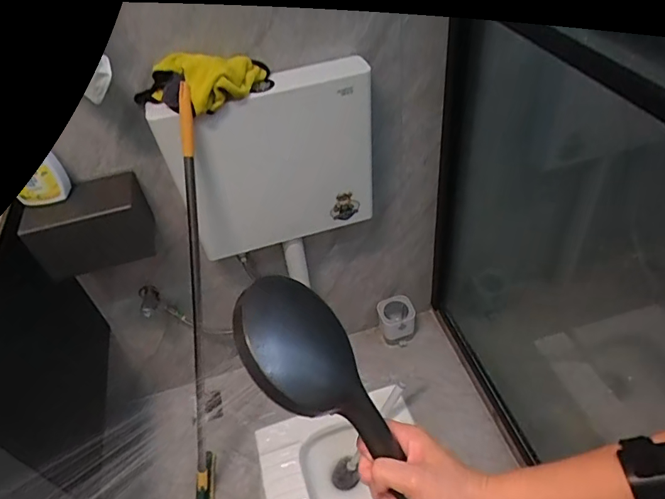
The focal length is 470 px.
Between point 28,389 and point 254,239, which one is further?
point 254,239

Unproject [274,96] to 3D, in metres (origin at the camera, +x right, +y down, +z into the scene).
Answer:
(-0.108, -0.285, 0.879)

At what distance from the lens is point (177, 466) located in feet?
4.316

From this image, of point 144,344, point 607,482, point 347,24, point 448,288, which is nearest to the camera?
point 607,482

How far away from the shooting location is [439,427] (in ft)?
4.313

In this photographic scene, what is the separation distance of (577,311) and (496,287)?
25.7 cm

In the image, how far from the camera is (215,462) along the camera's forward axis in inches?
49.95

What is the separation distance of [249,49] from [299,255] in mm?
499

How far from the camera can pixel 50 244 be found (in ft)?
2.886

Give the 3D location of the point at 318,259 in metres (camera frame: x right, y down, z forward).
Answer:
(-0.037, 0.026, 1.281)

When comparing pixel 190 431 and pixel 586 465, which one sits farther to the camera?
pixel 190 431

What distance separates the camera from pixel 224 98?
0.805 m

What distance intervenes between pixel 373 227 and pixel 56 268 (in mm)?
704

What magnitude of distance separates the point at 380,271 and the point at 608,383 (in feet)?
2.438

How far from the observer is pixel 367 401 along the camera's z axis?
1.288 feet

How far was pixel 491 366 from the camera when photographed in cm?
135.4

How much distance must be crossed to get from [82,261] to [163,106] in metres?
0.350

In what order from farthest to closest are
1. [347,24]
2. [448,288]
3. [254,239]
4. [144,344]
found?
[448,288], [144,344], [254,239], [347,24]

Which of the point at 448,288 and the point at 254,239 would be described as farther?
the point at 448,288

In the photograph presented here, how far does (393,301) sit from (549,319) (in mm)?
503

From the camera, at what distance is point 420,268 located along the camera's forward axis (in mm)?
1437

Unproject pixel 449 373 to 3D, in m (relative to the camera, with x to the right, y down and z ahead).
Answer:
(0.360, 0.381, 1.451)

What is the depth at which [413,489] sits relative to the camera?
356 millimetres
